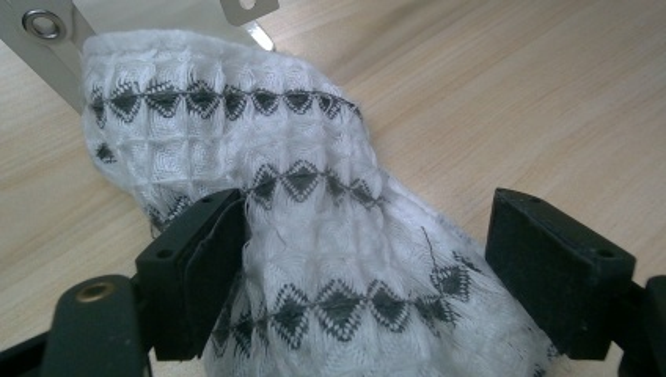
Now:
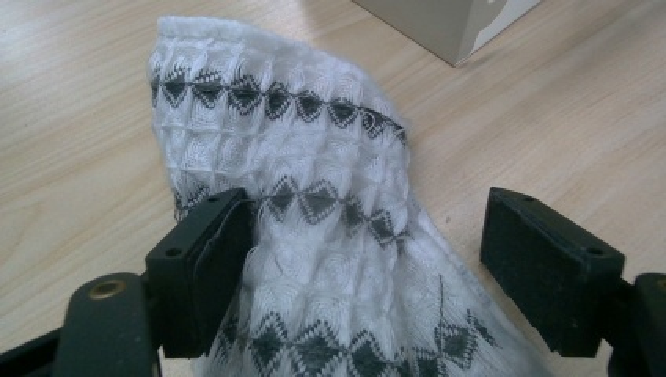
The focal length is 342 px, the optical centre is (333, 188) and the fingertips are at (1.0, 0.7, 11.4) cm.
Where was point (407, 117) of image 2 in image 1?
[353, 96]
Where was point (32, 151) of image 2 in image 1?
out of view
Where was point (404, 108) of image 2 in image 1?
[348, 88]
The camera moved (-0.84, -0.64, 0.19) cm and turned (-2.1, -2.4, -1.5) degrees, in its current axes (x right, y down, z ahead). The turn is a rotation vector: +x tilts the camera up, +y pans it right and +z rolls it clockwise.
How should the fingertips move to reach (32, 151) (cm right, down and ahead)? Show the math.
In image 1: out of view, so can't triangulate
Depth: about 14.4 cm
Right of the camera = (x - centre x) * depth / focal length = (32 - 333) * 14.4 / 342 = -12.7 cm
Down from the camera = (y - centre y) * depth / focal length = (151 - 188) * 14.4 / 342 = -1.6 cm
Offset = (right, down, depth) - fingertips = (-12.7, -1.6, 14.4) - (1.0, 0.7, 11.4) = (-13.7, -2.3, 3.0) cm
Is that point where the fingertips would close? no
